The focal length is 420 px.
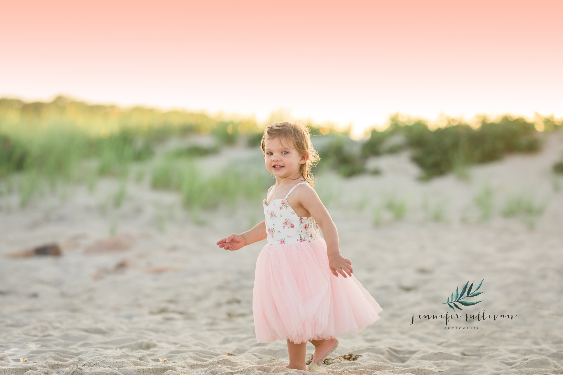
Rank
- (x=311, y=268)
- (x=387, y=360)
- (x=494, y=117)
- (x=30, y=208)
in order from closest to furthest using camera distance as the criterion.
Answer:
(x=311, y=268)
(x=387, y=360)
(x=30, y=208)
(x=494, y=117)

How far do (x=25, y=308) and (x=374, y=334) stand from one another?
132 inches

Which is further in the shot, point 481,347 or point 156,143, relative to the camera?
point 156,143

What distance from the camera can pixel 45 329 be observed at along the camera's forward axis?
11.4 ft

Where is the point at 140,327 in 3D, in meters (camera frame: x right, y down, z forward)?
(-1.23, 1.22, 3.69)

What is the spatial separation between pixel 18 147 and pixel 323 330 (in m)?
8.75

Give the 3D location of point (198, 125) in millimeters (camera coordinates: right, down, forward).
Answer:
(-2277, -1717, 11672)

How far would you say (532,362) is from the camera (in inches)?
104

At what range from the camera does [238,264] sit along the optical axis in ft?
18.7

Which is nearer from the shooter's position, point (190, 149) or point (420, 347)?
point (420, 347)

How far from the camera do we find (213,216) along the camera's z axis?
7.84m

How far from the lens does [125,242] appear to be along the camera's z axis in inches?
251

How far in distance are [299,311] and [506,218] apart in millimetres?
6231

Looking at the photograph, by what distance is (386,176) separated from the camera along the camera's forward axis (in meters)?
9.76

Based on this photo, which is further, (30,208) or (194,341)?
(30,208)

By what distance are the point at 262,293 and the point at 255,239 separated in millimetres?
409

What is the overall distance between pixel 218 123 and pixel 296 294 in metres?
9.79

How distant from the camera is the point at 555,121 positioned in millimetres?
9438

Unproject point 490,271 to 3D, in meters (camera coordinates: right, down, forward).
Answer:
(2.47, 0.99, 5.00)

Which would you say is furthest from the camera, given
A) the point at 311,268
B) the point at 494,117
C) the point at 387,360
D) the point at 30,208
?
the point at 494,117

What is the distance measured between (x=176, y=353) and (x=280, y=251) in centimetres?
117

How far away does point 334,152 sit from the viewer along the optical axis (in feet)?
34.2

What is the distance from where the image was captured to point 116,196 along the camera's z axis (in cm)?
767
